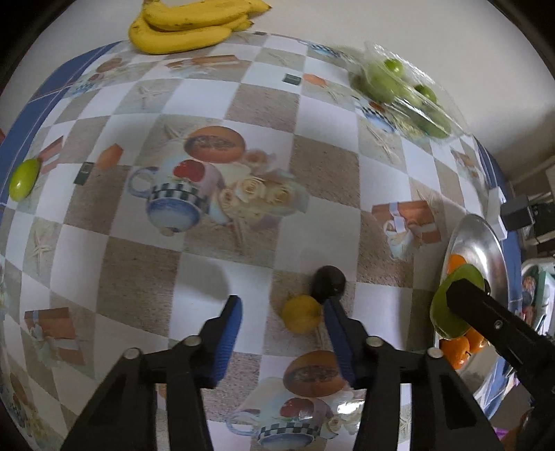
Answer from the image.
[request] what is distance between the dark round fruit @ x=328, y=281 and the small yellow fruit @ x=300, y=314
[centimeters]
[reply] Approx. 2.8 cm.
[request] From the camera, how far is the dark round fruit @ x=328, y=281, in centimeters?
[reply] Approx. 13.4 cm.
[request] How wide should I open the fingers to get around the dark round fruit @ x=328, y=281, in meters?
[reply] Approx. 0.024 m.
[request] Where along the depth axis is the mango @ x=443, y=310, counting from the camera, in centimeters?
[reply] Approx. 9.7 cm.
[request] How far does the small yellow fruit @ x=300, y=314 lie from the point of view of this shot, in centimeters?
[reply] Approx. 12.8 cm.
